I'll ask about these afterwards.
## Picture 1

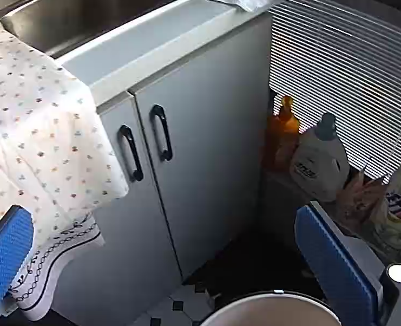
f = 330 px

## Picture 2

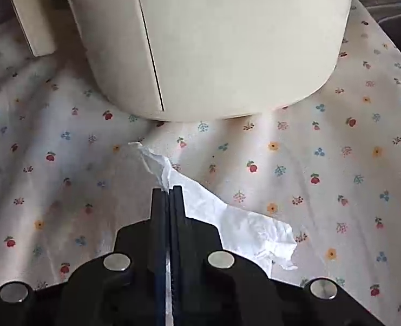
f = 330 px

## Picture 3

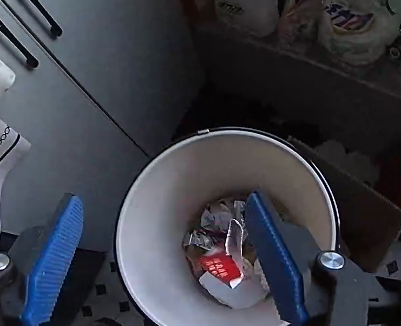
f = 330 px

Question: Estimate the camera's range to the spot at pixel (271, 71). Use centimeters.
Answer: From where the picture was taken, the spot at pixel (271, 71) is about 86.1 cm away.

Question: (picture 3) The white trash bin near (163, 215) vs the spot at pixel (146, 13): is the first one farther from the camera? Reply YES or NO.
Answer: NO

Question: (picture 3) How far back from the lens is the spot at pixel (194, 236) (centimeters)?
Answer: Measured from the camera, the spot at pixel (194, 236) is 55.4 cm away.

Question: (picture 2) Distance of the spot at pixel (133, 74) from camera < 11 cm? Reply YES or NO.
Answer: NO

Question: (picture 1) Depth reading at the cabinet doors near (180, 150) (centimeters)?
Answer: Seen from the camera, the cabinet doors near (180, 150) lies at a depth of 61.6 cm.

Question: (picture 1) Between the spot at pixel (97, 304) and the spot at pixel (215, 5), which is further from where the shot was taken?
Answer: Comparing how far the spot at pixel (215, 5) and the spot at pixel (97, 304) are from the camera, the farther is the spot at pixel (97, 304).

